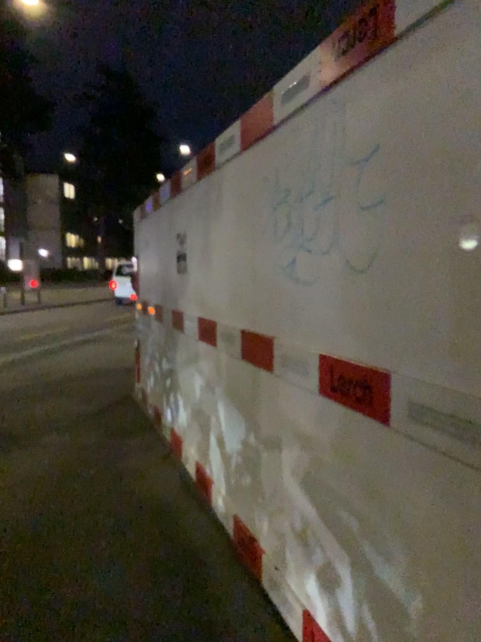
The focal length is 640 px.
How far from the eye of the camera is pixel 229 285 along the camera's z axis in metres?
3.44

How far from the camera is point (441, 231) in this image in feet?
4.85

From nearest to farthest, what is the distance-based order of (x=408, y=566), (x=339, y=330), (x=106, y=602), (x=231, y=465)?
(x=408, y=566)
(x=339, y=330)
(x=106, y=602)
(x=231, y=465)

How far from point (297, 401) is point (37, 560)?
1598mm

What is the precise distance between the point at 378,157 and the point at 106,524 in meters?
2.61

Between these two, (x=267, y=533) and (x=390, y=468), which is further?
(x=267, y=533)

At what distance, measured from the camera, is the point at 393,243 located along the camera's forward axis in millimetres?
1706

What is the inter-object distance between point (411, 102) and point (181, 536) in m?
2.54

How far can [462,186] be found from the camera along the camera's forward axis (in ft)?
4.58

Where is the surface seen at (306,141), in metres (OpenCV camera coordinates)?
(0.24, -0.63, 2.29)

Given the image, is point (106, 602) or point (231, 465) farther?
point (231, 465)

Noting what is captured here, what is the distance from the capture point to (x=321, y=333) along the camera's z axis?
2226mm

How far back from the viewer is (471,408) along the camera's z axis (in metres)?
1.35

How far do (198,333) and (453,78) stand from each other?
2.88 m

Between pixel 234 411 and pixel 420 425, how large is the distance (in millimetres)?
1884

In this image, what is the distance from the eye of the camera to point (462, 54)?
1389 millimetres

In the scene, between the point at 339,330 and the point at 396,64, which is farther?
the point at 339,330

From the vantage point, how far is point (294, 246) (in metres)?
2.46

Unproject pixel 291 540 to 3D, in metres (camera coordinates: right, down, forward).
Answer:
(0.21, 0.87, 2.54)

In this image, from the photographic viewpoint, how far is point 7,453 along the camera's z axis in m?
4.98

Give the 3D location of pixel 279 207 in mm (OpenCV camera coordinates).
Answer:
(159, -457, 2604)

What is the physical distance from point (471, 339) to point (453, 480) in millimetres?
335

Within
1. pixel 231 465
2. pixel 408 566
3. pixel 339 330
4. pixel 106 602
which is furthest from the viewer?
pixel 231 465
